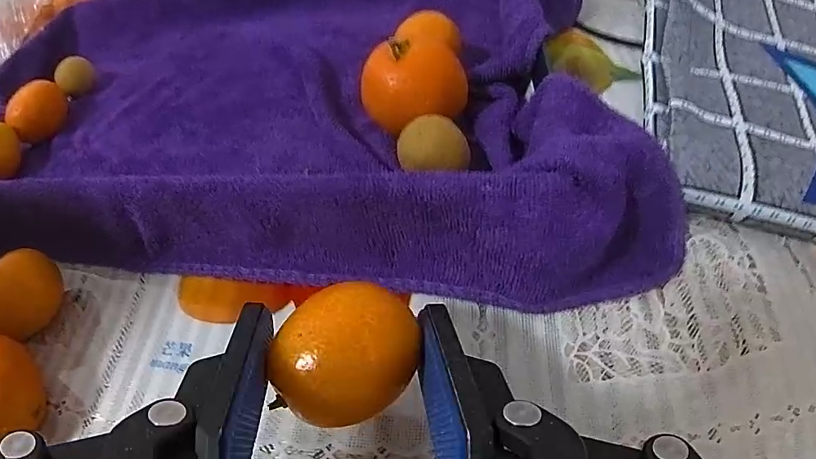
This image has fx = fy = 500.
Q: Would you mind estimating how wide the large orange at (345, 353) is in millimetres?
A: 36 millimeters
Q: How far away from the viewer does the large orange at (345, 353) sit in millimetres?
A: 102 millimeters
